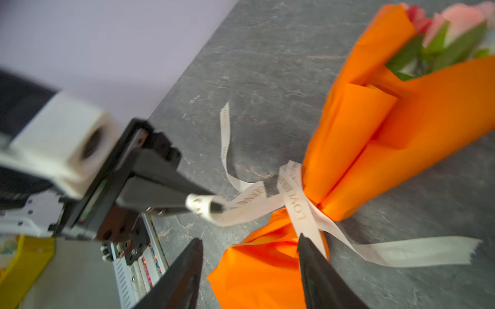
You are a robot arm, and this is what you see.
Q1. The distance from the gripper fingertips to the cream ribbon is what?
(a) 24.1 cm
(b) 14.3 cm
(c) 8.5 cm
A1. (a) 24.1 cm

